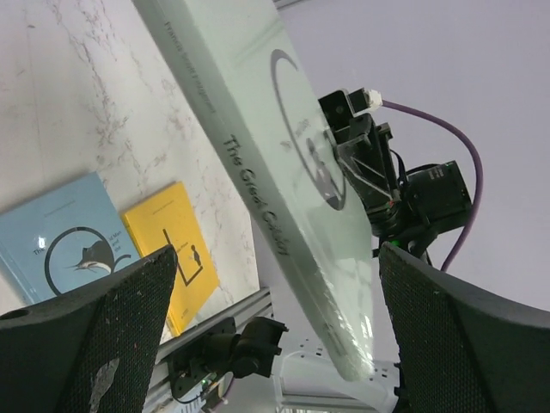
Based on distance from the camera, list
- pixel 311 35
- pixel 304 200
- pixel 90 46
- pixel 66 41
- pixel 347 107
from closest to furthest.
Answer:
1. pixel 304 200
2. pixel 347 107
3. pixel 66 41
4. pixel 90 46
5. pixel 311 35

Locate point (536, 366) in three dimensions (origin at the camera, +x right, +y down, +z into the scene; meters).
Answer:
(0.044, 0.028, 0.058)

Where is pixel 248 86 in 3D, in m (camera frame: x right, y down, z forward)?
(-0.013, -0.049, 0.137)

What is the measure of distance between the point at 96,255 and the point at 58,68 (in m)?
0.242

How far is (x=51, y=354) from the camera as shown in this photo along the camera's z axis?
0.227 ft

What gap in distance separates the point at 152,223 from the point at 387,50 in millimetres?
647

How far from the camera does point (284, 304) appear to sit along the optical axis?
88.4 centimetres

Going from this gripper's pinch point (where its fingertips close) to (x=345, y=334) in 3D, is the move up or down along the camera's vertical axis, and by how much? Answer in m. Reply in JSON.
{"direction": "down", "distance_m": 0.041}

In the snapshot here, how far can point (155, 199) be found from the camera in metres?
0.530

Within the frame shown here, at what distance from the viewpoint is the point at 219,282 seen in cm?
68.8

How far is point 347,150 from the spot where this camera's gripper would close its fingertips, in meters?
0.141

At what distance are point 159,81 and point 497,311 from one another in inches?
25.19

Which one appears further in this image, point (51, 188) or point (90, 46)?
point (90, 46)

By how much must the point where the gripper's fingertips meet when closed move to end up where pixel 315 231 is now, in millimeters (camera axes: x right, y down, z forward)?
(18, -8, 6)

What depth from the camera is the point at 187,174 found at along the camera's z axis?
641 millimetres

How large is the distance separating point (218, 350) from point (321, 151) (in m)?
0.465

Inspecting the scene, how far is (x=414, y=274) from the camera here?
0.358ft

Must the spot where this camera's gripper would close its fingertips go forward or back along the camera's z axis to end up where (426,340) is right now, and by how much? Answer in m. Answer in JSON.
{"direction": "back", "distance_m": 0.048}

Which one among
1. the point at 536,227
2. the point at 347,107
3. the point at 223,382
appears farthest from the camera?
the point at 536,227

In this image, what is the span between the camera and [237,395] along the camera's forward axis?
680 mm

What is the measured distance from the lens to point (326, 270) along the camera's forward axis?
0.152m

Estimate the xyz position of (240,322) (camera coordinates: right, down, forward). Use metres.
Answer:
(-0.087, 0.250, 0.733)

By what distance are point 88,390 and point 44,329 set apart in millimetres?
26

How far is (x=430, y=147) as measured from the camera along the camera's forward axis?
2.473 ft

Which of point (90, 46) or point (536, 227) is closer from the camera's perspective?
point (90, 46)

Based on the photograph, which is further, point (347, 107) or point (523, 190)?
point (523, 190)

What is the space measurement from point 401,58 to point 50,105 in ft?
2.303
